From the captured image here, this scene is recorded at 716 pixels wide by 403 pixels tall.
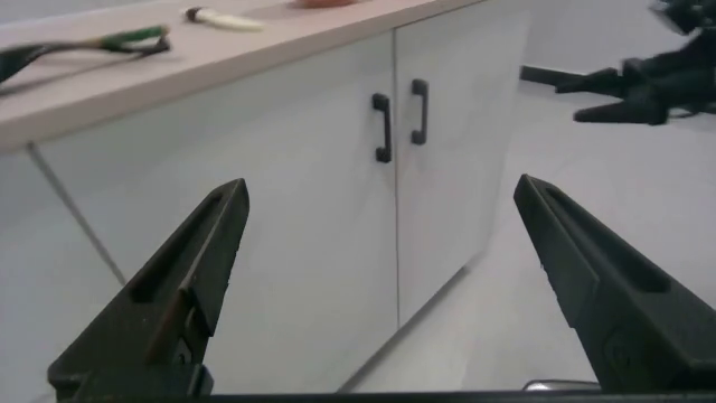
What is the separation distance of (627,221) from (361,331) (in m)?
1.17

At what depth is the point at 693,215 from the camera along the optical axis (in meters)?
1.36

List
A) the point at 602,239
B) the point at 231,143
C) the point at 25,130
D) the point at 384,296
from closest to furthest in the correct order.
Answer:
1. the point at 602,239
2. the point at 25,130
3. the point at 231,143
4. the point at 384,296

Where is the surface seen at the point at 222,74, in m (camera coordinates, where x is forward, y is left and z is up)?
(0.335, 0.125, 0.120)

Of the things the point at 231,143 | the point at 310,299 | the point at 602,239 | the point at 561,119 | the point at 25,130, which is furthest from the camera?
the point at 561,119

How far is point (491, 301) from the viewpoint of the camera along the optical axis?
103.3 cm

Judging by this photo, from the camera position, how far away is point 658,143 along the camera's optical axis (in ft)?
5.81

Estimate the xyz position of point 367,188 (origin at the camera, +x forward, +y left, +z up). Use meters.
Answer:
(0.574, -0.014, 0.025)

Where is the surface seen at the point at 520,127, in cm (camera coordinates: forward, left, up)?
(193.6, -86.2, 41.1)

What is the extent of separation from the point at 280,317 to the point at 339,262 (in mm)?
125

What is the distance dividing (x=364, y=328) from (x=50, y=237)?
56.7 centimetres

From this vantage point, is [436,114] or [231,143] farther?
[436,114]

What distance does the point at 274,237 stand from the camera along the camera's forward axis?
47.6 cm

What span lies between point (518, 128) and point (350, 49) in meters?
1.72

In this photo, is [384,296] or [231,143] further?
[384,296]

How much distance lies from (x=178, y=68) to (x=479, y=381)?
881 mm

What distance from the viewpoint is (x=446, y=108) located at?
2.103 ft

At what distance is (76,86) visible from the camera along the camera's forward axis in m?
0.29

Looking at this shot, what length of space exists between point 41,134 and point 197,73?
0.12m

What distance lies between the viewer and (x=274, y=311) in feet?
1.75

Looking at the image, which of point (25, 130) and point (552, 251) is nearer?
point (552, 251)

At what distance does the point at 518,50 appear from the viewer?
744 mm

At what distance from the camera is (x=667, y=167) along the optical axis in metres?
1.61
